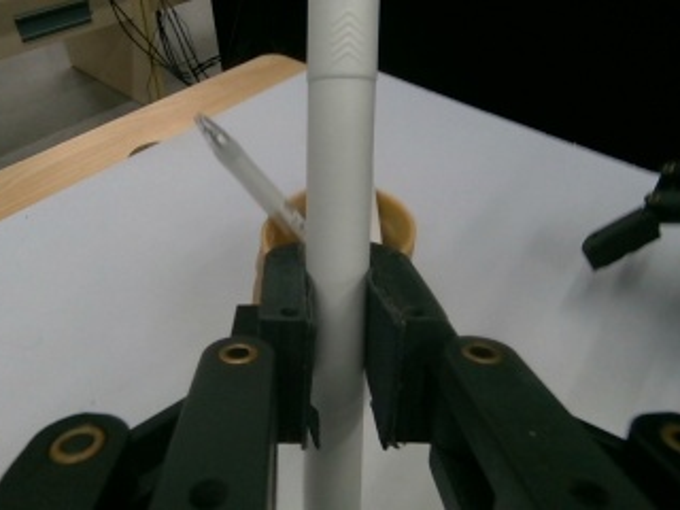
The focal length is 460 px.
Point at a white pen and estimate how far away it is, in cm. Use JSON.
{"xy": [230, 154], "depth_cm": 19.8}
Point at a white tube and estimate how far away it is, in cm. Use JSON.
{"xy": [343, 28], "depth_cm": 8.4}
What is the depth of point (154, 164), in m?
0.387
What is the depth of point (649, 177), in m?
0.381
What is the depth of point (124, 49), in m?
1.580
